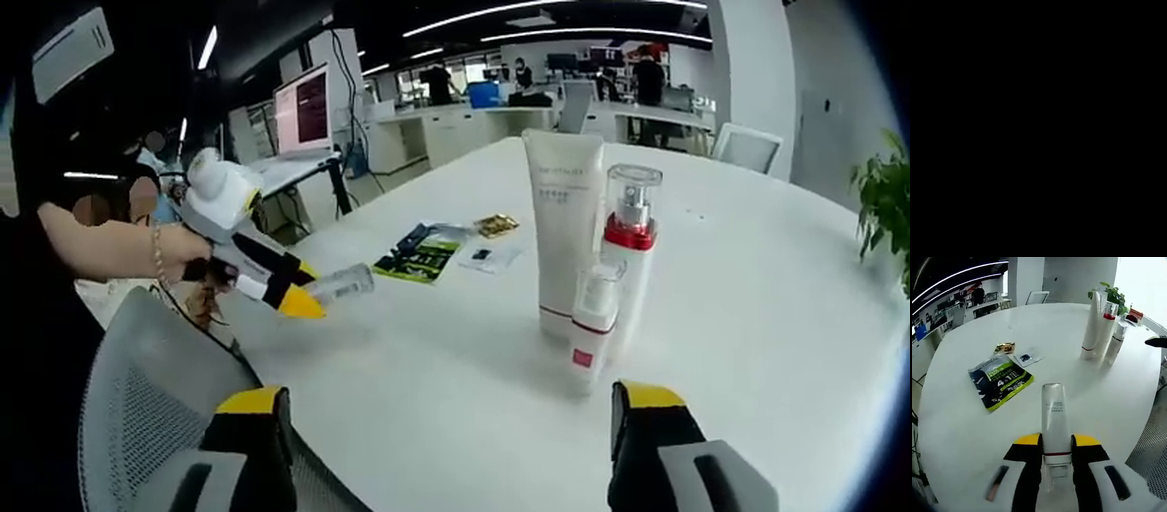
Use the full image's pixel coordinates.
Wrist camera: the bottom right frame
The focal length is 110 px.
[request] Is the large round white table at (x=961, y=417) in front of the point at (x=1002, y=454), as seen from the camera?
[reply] No.
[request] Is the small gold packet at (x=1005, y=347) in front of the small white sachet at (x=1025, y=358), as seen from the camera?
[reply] No.
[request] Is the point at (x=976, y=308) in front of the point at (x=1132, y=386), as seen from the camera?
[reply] No.
